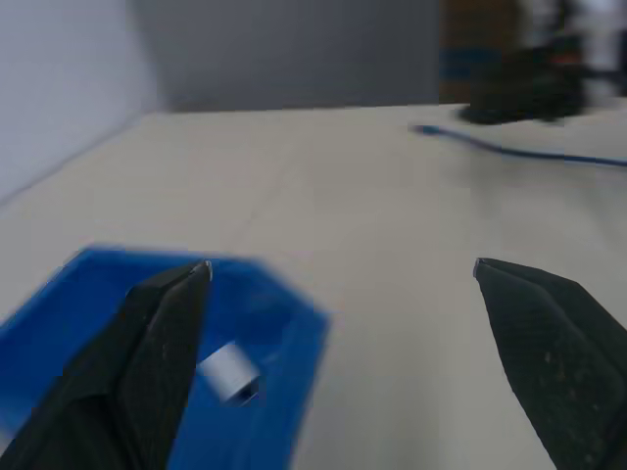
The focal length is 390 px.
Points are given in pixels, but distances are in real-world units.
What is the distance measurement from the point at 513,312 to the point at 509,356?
10 millimetres

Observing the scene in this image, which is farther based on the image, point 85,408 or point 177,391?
point 177,391

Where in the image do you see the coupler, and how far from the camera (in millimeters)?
(230,369), 243 millimeters

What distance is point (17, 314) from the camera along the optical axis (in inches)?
9.57

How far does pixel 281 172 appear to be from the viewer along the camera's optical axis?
51.6 centimetres

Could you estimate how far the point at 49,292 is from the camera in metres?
0.25

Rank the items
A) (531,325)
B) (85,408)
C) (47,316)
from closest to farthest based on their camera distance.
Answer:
(85,408), (531,325), (47,316)

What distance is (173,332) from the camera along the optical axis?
7.6cm

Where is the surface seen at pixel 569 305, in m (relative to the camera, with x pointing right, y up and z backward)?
(0.046, -0.013, -0.069)

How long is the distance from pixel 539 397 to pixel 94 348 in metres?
0.08

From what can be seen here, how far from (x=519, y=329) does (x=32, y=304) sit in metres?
0.28

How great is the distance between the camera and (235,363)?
0.812 feet

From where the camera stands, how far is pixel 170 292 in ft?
0.25

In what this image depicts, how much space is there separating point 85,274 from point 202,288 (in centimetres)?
22.4

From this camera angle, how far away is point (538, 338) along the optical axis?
7.4 cm

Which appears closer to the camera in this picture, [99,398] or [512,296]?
[99,398]

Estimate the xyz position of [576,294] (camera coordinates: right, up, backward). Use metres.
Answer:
(0.049, -0.011, -0.071)

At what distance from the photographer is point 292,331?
8.63 inches
